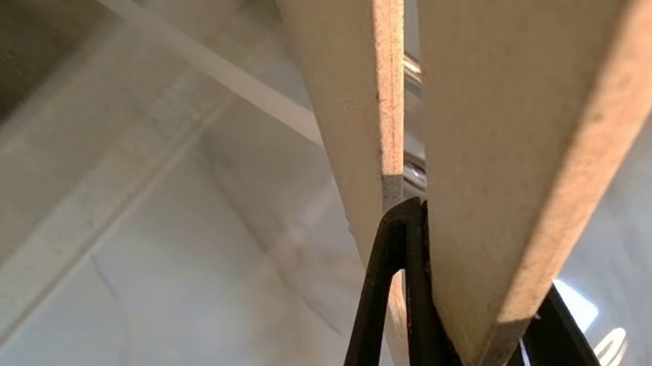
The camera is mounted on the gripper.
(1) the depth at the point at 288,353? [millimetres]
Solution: 477 mm
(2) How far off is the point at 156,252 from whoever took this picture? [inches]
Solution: 20.4 in
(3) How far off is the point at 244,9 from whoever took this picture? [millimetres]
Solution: 560 mm
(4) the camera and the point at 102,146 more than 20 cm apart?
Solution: yes
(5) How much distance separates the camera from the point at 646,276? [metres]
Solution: 0.454 m
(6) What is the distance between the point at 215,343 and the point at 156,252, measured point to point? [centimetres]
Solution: 9.3 cm
